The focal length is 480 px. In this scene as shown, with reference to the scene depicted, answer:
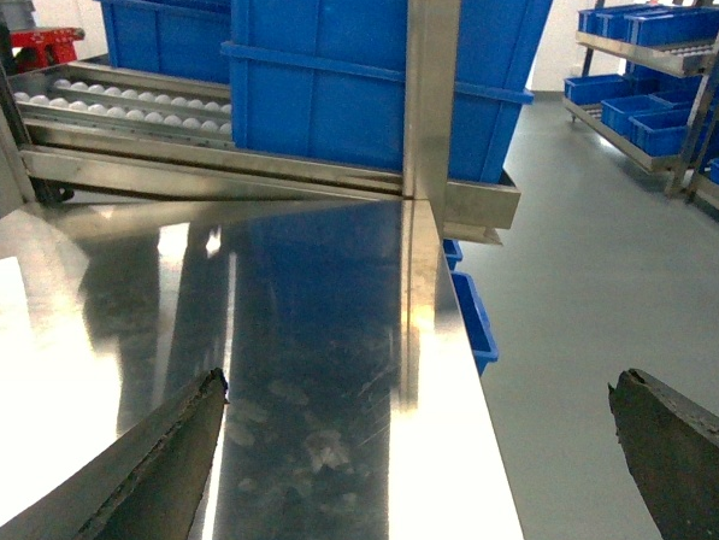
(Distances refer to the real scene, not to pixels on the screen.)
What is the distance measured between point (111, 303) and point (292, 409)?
250 mm

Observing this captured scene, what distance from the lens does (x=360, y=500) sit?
0.300 meters

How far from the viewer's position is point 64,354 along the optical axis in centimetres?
42.5

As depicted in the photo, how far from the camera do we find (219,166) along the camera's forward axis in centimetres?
76.8

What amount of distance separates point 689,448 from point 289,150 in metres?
0.781

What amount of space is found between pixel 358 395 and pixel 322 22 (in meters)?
0.566

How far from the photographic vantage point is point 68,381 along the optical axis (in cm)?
39.7

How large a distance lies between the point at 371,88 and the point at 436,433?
56.1 centimetres

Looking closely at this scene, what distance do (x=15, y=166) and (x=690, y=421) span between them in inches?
34.50

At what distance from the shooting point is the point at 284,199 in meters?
0.765

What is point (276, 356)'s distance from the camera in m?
0.424

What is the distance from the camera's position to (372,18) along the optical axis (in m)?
0.696

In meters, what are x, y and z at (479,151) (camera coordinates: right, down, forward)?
(0.196, -0.193, 0.780)

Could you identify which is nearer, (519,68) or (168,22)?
(519,68)

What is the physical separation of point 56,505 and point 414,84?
0.657 meters

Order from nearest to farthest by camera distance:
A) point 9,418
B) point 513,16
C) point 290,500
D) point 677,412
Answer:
point 677,412, point 290,500, point 9,418, point 513,16

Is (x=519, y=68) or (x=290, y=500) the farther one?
(x=519, y=68)

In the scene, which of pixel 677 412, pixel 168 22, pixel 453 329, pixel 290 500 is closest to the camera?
pixel 677 412

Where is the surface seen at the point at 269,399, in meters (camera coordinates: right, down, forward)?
(-0.070, 0.101, 0.377)

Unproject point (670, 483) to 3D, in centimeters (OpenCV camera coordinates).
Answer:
(5.5, 3.8, 8.3)

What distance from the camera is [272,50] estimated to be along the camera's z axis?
2.358ft

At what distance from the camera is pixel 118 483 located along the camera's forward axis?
67 mm

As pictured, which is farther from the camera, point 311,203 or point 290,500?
point 311,203
